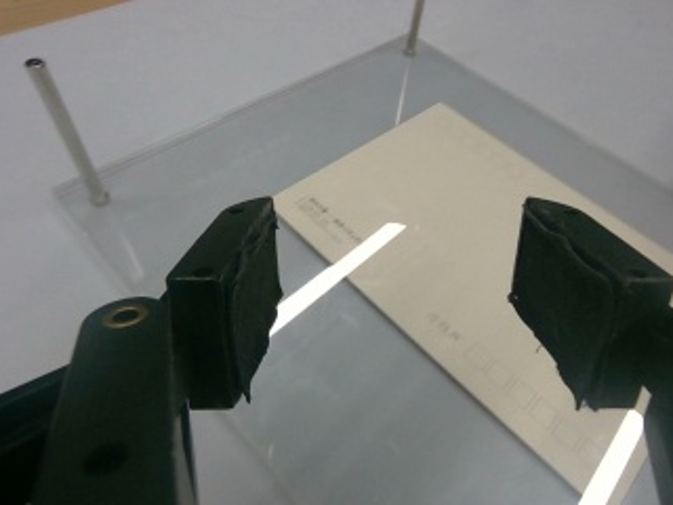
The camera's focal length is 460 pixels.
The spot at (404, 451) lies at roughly 16 centimetres from the camera.
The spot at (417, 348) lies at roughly 18 centimetres from the camera.
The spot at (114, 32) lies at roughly 30 centimetres from the camera.
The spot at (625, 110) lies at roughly 29 centimetres from the camera.
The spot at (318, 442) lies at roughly 16 centimetres from the camera.
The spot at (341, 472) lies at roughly 15 centimetres from the camera.
